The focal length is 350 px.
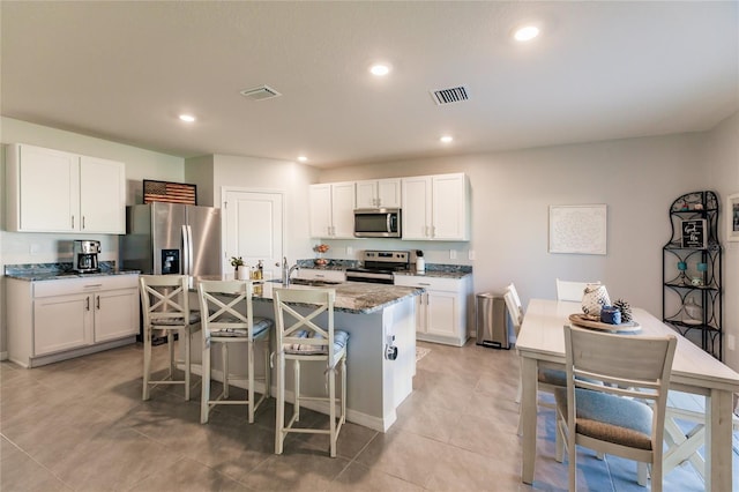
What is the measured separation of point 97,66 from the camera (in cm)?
245

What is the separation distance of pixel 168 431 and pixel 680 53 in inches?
167

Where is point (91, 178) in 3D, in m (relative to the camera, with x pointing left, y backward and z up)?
(3.29, -4.12, 0.80)

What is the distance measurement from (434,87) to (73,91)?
9.80 ft

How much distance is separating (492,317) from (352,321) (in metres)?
2.50

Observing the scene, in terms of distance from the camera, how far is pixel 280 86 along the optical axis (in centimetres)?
276

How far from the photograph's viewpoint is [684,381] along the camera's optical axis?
62.8 inches

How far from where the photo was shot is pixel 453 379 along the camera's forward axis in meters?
3.37

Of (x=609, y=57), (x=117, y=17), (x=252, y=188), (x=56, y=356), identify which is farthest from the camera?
(x=252, y=188)

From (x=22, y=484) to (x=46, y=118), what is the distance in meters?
3.42

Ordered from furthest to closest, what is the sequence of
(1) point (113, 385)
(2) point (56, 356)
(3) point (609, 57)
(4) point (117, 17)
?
(2) point (56, 356) → (1) point (113, 385) → (3) point (609, 57) → (4) point (117, 17)

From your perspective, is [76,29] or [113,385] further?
[113,385]

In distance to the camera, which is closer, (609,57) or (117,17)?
(117,17)

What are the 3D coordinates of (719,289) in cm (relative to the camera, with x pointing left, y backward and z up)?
(-358, -355, -44)

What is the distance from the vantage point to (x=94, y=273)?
4074 mm

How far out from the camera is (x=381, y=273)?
489cm

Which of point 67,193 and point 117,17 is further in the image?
point 67,193

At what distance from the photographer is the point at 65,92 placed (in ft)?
9.58

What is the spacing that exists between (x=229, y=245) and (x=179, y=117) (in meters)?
2.10

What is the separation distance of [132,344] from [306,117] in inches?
141

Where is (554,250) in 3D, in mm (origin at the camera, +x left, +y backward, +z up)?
(-2360, -4422, -51)

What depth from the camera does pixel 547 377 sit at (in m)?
2.21

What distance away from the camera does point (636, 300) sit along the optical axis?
407 cm
